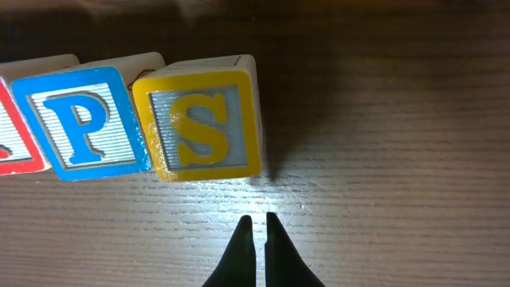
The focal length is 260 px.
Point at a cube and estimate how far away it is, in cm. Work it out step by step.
Position in the image: (197, 96)
Opposite edges: (142, 125), (259, 114)
Span in the image = sqrt((259 - 142)^2 + (125 - 114)^2) = 118 px
Real span: about 3.0 cm
Distance = focal length * real span / span in the image = 260 * 3.0 / 118 = 6.6 cm
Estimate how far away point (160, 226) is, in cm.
12.1
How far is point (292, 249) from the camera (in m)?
0.068
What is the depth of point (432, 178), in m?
0.104
